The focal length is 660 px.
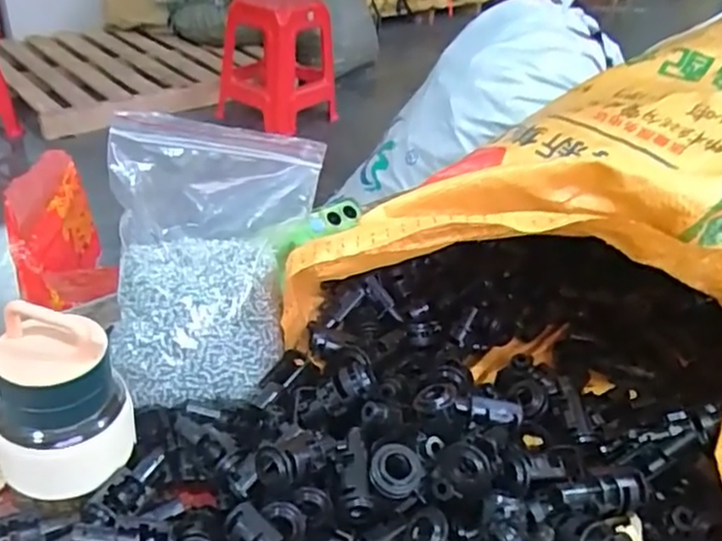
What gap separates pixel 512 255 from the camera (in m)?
0.676

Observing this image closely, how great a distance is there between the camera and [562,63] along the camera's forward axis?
40.35 inches

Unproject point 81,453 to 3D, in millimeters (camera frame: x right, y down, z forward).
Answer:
(-159, 104, 364)

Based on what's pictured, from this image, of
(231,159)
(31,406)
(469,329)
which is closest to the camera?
(31,406)

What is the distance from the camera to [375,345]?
0.469 metres

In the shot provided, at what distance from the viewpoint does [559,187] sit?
1.402ft

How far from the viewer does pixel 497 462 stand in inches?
14.81

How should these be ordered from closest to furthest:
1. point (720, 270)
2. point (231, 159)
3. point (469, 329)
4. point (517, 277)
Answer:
point (720, 270), point (231, 159), point (469, 329), point (517, 277)

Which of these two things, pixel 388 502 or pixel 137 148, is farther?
pixel 137 148

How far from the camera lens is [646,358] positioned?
565mm

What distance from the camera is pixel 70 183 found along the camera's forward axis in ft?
2.703

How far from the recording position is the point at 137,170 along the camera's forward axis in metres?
0.440

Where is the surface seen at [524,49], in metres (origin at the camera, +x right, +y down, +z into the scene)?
(0.255, -0.348, 1.061)

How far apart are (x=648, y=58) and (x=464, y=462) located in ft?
1.653

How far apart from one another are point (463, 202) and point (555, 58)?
688 mm

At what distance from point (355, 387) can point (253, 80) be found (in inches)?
102.24

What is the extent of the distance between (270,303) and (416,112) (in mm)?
767

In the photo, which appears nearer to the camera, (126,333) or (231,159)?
(126,333)

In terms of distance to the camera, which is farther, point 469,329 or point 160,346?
point 469,329

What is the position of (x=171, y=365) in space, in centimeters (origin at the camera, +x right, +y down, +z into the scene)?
(-12.6, 6.3, 42.9)

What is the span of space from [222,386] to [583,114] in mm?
427

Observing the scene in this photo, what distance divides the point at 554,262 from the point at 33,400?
1.654 feet

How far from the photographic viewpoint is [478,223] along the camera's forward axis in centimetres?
40.9
